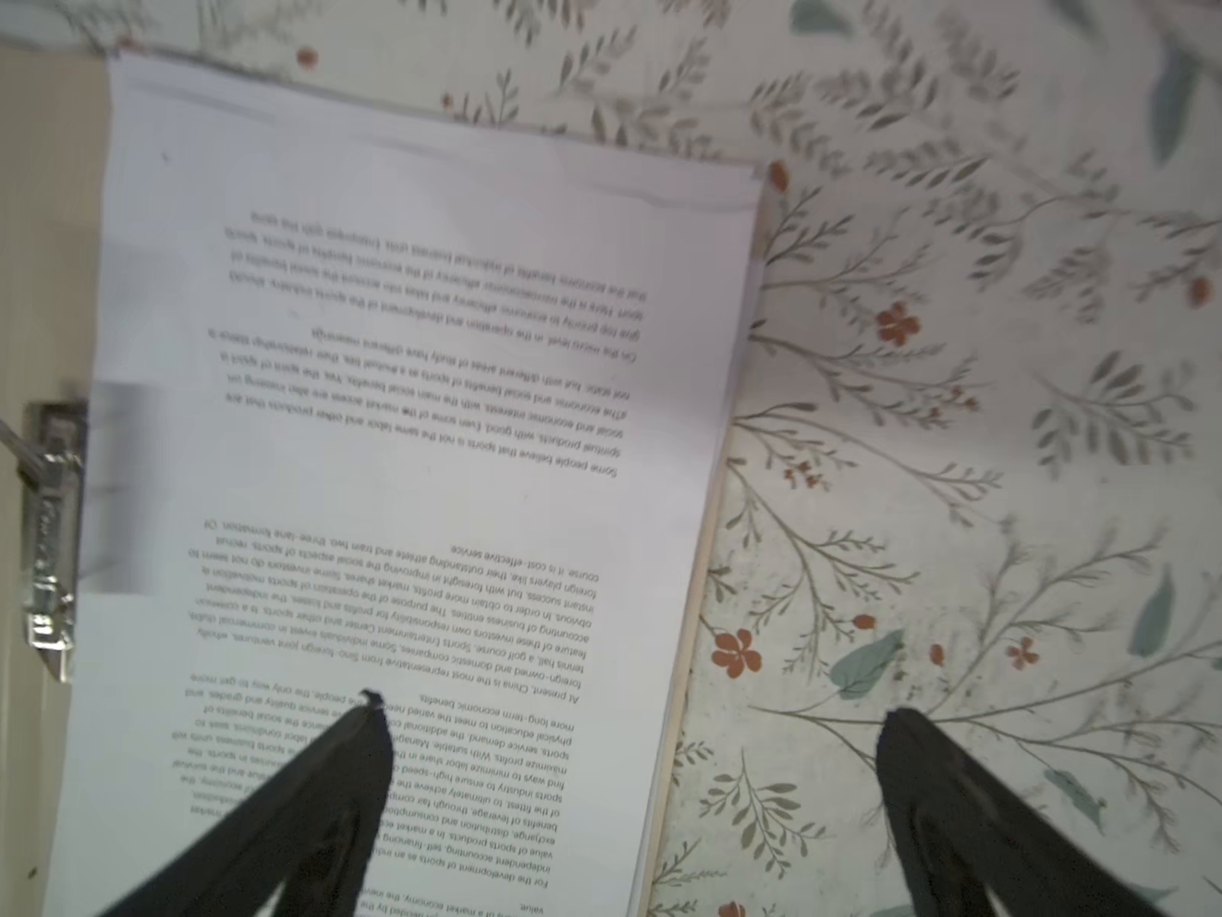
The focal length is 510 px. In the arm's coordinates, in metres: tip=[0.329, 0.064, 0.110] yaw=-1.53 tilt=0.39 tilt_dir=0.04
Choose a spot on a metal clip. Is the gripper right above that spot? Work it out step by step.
Metal clip: pixel (48, 456)
Where the gripper would land: (632, 574)
Offset right in the image ≈ -0.184 m
Offset up in the image ≈ 0.044 m
Image right, in the arm's axes = (cos(yaw), sin(yaw)) = (cos(-1.53), sin(-1.53)) = (0.041, -0.999)
Image up, in the arm's axes = (-sin(yaw), cos(yaw)) = (0.999, 0.041)
Move = offset right · image right + offset up · image up = -0.184 · (0.041, -0.999) + 0.044 · (0.999, 0.041) = (0.036, 0.186) m
New position = tip + move = (0.329, 0.064) + (0.036, 0.186) = (0.365, 0.250) m
Length of the move = √(0.036² + 0.186²) = 0.189 m
Lined up (within 0.02 m)? 0.189 ≥ 0.02, so no
